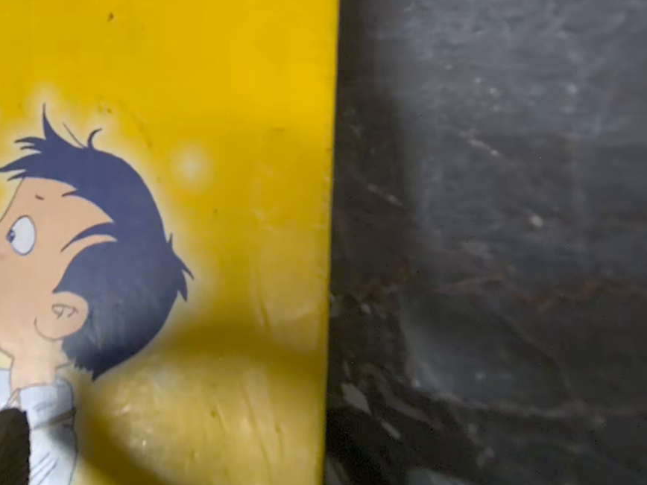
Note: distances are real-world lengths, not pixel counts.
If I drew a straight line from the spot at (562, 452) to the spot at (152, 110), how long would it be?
~80 mm
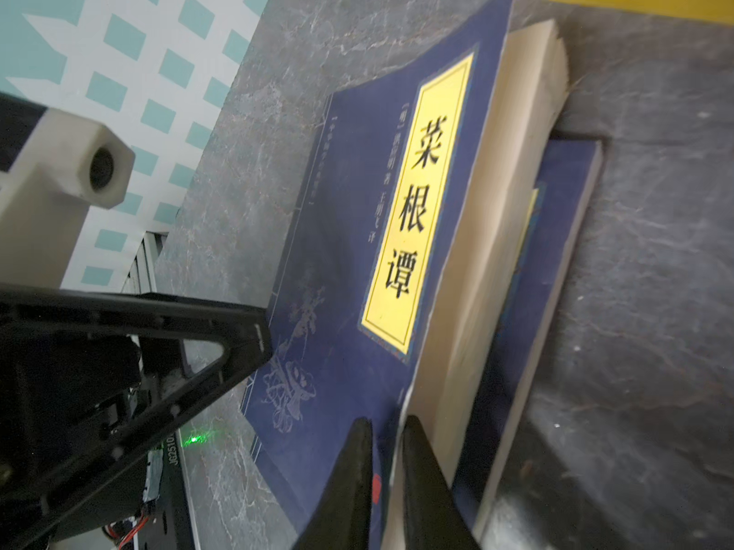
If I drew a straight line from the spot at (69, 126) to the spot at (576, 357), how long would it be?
~213 mm
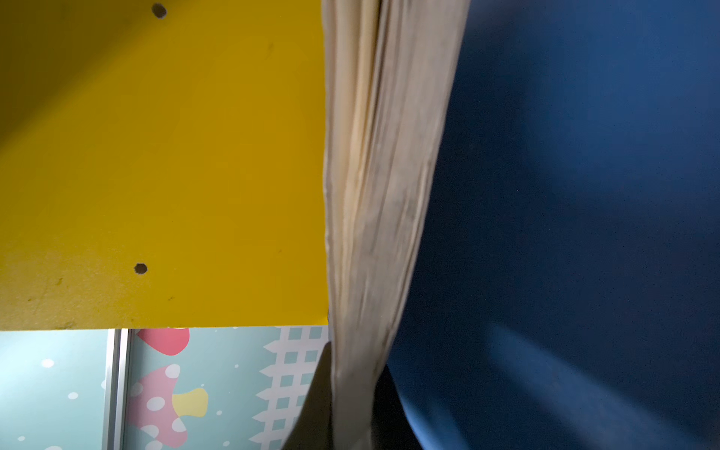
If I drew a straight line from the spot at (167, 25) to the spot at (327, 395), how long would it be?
~173 mm
